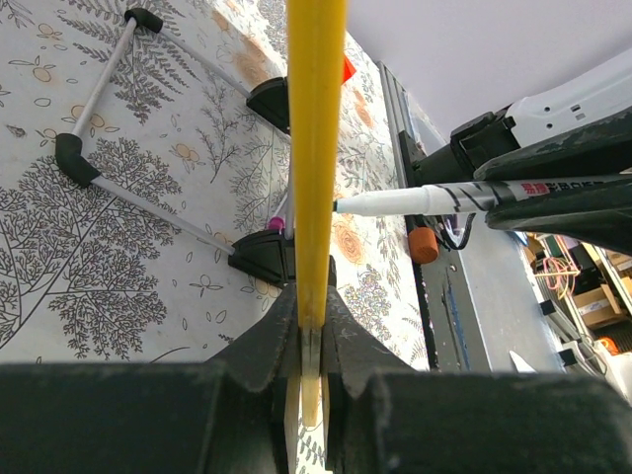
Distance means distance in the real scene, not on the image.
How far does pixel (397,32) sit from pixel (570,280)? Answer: 4.162 m
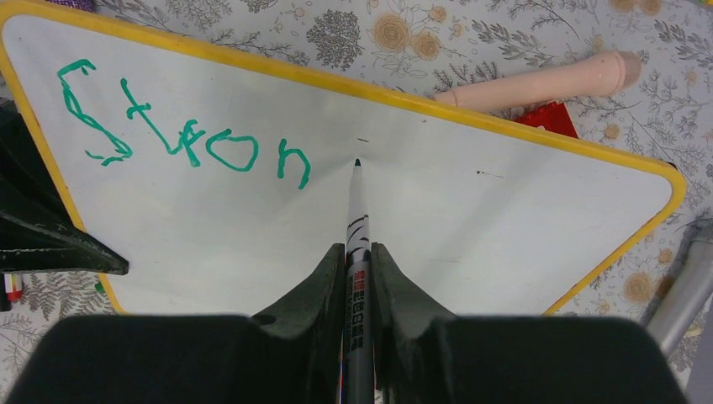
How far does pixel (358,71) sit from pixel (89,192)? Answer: 0.266 m
